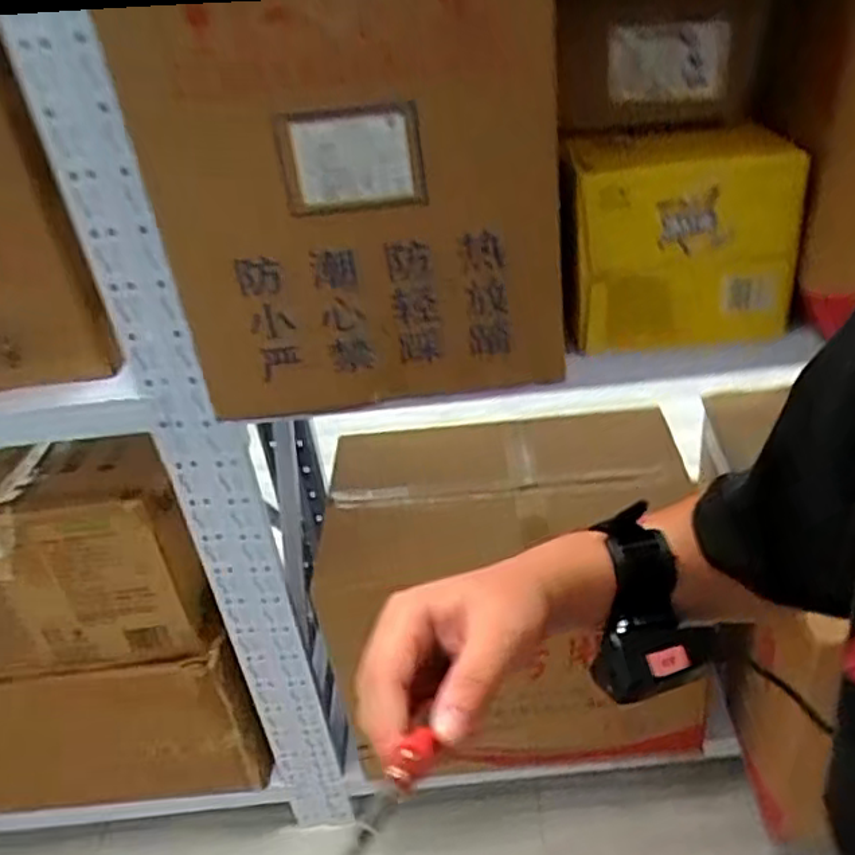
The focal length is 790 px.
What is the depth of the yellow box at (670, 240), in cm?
91.6
